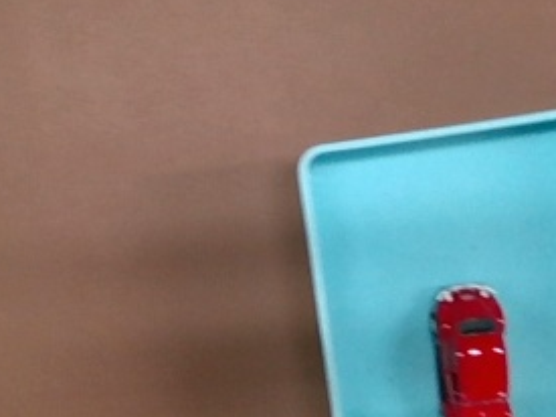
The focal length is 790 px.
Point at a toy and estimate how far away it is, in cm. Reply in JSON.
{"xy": [470, 324], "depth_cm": 51.4}
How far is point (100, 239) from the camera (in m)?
0.544
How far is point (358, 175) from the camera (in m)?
0.533
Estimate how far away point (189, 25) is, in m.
0.523
